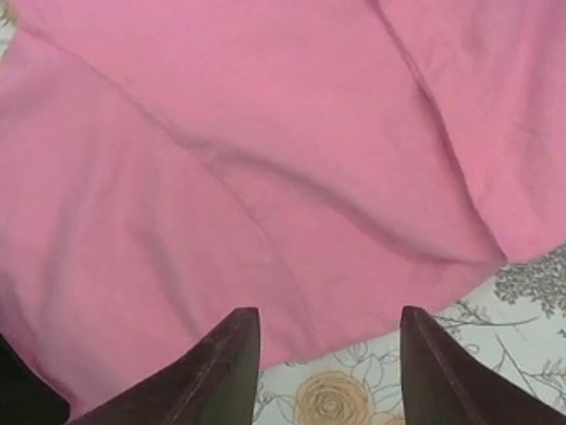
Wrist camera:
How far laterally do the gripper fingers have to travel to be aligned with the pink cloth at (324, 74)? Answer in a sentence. Seen from the wrist camera, the pink cloth is offset from the fingertips by 0.4 centimetres left.
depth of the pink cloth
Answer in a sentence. The distance from the camera to the pink cloth is 30.4 centimetres.
